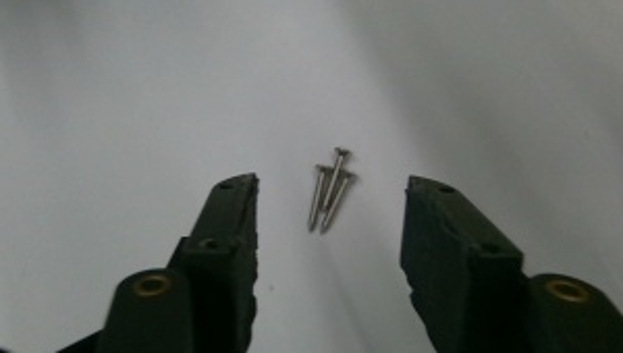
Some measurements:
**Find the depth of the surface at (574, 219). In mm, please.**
That's 159 mm.

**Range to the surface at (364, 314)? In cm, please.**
I'd say 15.4 cm.

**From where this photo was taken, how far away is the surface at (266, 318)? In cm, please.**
Depth: 15.7 cm.

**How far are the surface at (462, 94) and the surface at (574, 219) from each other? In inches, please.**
About 2.3 in apart.

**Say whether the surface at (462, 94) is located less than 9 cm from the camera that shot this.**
No.

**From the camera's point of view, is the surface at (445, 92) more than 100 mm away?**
Yes.

